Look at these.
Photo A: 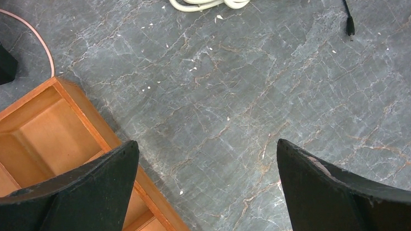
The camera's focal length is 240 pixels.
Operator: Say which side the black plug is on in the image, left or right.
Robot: Right.
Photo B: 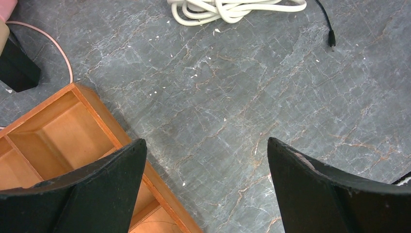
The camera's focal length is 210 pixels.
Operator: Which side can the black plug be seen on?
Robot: Right.
